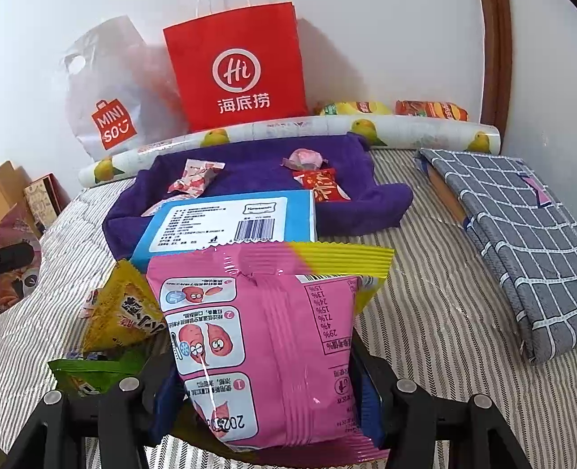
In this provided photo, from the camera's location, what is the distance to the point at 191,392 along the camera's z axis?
71 millimetres

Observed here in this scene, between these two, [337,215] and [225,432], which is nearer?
[225,432]

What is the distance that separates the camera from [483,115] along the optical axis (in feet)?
1.744

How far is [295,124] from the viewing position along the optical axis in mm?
431

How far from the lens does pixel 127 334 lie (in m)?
0.174

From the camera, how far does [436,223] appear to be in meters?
0.295

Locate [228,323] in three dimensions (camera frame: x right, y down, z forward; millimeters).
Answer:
(-18, 27, 79)

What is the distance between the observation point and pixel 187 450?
5.26 inches

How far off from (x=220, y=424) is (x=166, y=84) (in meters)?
0.578

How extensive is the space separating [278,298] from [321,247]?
0.116ft

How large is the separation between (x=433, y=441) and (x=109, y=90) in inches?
23.41

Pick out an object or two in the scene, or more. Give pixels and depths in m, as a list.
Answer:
- yellow packet [123,309]: 0.178 m
- green packet [97,372]: 0.129 m

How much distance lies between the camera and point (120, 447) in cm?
4.1

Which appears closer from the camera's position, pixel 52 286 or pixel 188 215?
pixel 188 215

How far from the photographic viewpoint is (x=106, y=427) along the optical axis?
0.045 m

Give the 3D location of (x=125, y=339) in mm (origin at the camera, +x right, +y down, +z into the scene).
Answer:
(-124, 78, 172)

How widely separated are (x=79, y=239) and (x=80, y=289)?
12.9cm

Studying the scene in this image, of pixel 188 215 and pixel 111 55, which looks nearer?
pixel 188 215
